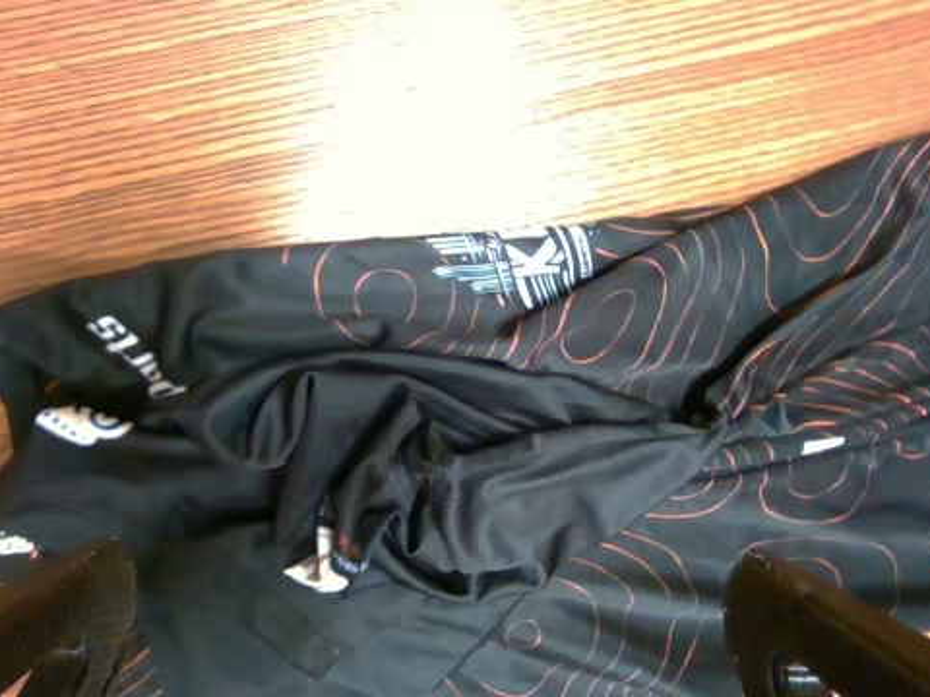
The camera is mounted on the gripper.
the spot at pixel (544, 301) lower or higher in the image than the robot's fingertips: Higher.
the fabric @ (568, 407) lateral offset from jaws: 0.055 metres right.
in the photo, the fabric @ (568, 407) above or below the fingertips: Above.
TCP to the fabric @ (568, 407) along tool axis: 0.149 metres.
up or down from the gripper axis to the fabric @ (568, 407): Down.
